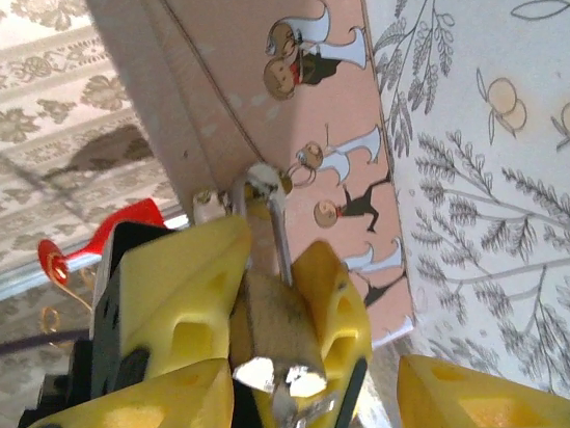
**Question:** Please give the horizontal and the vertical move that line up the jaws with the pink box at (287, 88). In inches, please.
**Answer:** Needs 0.3 inches left and 2.1 inches up to point at the pink box at (287, 88).

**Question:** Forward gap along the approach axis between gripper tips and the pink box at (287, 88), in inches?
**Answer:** Looks like 3.0 inches.

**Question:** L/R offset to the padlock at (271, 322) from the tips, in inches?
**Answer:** Estimate: 0.4 inches left.

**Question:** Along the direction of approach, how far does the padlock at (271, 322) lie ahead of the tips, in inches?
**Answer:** Roughly 0.4 inches ahead of the tips.

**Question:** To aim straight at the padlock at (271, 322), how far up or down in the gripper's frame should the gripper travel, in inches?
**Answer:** Approximately 0.3 inches up.

